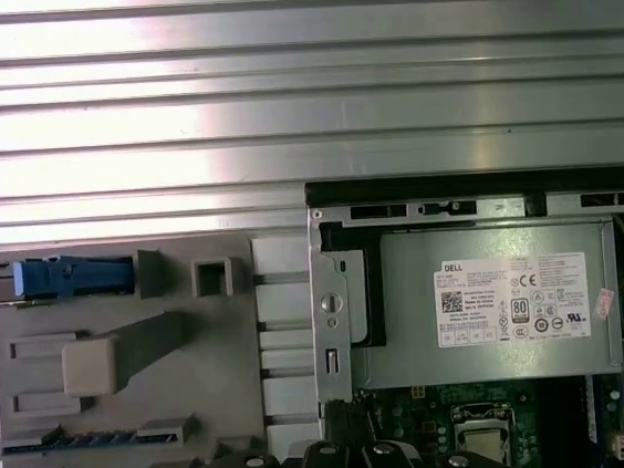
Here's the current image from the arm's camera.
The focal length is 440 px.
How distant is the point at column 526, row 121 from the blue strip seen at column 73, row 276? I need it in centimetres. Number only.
36.9

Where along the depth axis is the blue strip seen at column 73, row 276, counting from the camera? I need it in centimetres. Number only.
25.2

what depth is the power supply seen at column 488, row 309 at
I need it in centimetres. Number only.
21.4

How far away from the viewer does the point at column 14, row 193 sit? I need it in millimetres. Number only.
379

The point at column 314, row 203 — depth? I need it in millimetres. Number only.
206

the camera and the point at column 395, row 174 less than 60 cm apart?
Yes

